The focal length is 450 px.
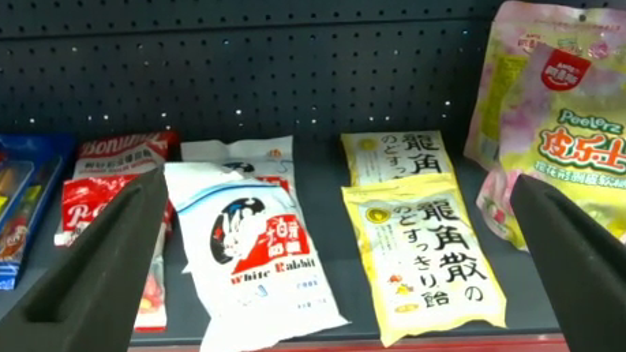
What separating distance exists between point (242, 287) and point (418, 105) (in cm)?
32.1

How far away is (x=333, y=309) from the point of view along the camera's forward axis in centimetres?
40.5

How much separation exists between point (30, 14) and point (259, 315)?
1.282 ft

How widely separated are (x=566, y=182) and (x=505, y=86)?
0.421 feet

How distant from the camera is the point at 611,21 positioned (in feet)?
1.497

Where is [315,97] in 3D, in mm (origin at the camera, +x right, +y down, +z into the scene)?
(3, -95, 555)

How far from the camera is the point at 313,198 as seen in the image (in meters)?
0.522

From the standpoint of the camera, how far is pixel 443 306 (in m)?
0.402

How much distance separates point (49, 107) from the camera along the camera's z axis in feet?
1.795

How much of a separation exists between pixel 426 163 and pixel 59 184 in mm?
447

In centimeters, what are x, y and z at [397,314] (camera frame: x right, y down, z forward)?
(7.6, 12.6, 39.9)

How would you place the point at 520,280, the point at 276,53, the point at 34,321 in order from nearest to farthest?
1. the point at 34,321
2. the point at 520,280
3. the point at 276,53

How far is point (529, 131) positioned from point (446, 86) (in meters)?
0.153

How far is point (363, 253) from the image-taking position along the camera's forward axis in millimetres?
455

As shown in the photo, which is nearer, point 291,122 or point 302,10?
point 302,10

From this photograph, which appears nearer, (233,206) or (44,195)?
(233,206)

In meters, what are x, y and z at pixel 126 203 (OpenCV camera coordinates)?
(-0.045, 0.007, 0.107)

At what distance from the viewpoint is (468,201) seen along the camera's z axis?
1.704ft

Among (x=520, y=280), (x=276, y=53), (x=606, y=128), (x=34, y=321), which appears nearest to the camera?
(x=34, y=321)

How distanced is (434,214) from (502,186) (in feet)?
0.247

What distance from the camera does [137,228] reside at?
4.07 inches

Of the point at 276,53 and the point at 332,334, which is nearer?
the point at 332,334

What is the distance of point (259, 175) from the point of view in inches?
20.42
